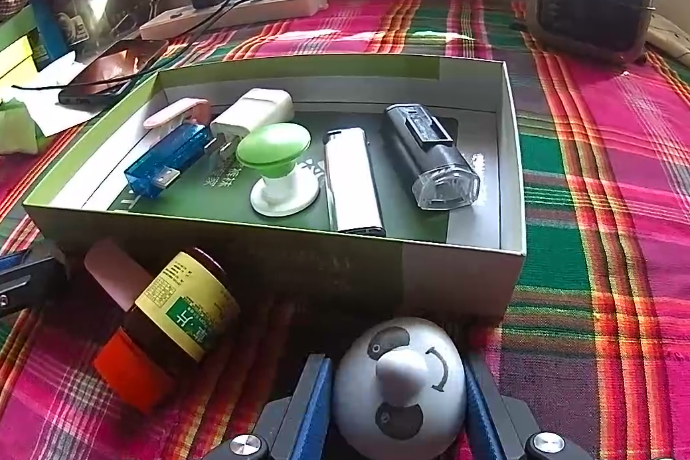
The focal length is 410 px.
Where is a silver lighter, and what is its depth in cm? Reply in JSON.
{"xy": [347, 164], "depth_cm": 18.7}
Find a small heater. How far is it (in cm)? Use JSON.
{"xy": [591, 5], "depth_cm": 27.5}
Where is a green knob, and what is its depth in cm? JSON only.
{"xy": [269, 149], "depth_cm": 16.4}
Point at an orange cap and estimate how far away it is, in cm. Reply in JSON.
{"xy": [137, 380], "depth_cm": 10.9}
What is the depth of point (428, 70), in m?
0.22
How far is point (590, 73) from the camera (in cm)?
29.1
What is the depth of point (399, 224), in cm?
17.6
